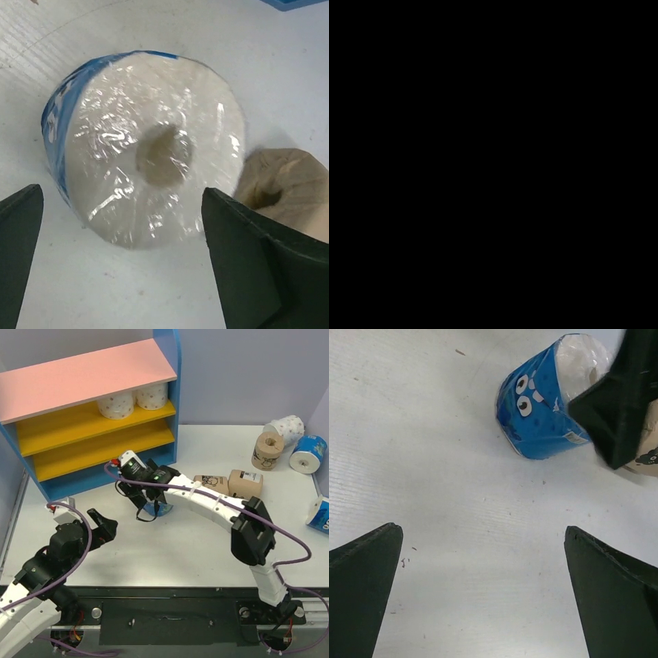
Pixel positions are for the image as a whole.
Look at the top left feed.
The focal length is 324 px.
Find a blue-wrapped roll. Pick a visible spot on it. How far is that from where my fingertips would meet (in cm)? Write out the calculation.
Where the fingertips would meet: at (121, 190), depth ~ 14.9 cm
Blue-wrapped roll: at (149, 174), depth ~ 17.0 cm
Forward = object depth - fingertip depth = 17.0 - 14.9 = 2.1 cm
Right of the fingertips ~ 1.5 cm
Down from the fingertips ~ -0.6 cm
Straight-line distance = sqrt(forward**2 + right**2 + down**2) = sqrt(2.1**2 + 1.5**2 + (-0.6)**2) = 2.6 cm
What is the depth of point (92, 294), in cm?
29.5
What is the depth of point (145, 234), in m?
0.177
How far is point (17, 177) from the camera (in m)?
0.253
